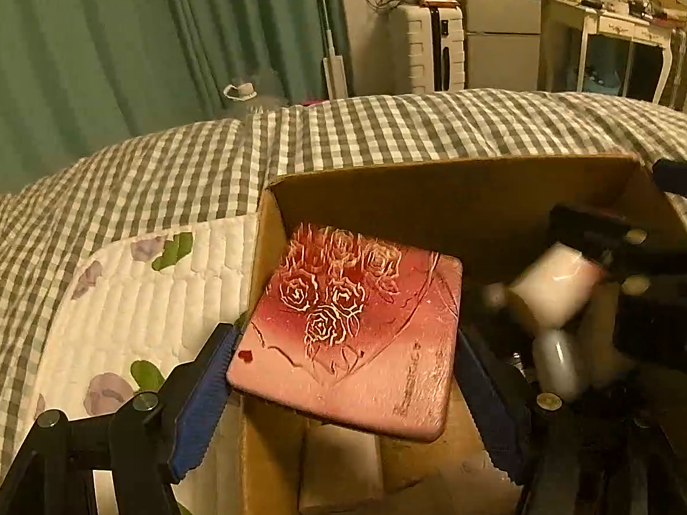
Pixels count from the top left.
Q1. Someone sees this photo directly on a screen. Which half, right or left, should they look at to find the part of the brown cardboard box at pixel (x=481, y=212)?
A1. right

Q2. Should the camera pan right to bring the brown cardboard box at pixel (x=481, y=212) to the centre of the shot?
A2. yes

